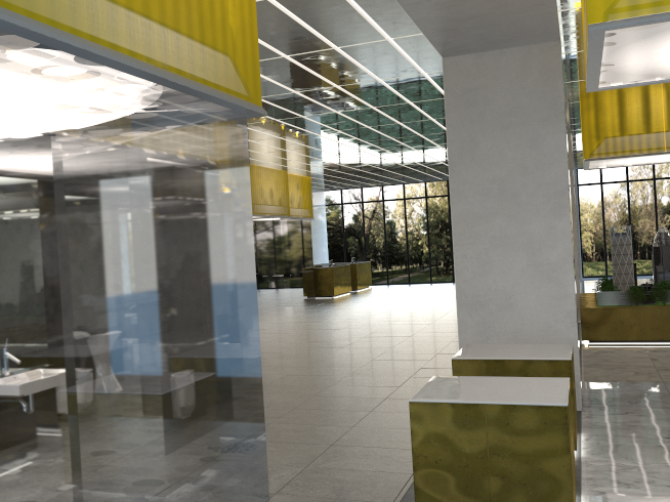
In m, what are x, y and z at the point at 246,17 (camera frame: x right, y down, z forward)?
(-0.80, -2.13, 8.07)

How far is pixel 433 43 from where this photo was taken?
43.3 feet

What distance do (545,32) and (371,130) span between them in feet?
45.8

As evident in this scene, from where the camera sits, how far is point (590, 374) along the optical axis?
17505mm

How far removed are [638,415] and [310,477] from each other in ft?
18.3

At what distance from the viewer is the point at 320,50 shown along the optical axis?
15375mm

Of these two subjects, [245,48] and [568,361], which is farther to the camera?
[568,361]

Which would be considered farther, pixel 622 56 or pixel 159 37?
pixel 622 56

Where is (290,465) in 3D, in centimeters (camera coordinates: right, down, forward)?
(-55, 256, 1064)

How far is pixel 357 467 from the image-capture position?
10568 mm

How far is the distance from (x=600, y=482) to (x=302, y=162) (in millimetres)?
26359

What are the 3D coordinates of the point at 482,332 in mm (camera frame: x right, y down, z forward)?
(2114, 1239, 14300)

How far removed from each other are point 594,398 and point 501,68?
529cm

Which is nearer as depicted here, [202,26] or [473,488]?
[202,26]

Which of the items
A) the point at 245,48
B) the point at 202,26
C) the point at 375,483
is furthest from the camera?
the point at 375,483

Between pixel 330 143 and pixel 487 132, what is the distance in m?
15.8

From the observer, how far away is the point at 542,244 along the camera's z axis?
14079 mm

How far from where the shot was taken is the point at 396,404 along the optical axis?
14699 millimetres

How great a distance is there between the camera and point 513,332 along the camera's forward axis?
14.2 meters

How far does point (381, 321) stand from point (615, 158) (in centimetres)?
1060

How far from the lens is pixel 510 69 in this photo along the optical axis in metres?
14.1

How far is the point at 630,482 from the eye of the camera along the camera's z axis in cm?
1006

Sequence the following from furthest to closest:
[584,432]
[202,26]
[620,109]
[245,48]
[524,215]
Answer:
[620,109], [524,215], [584,432], [245,48], [202,26]
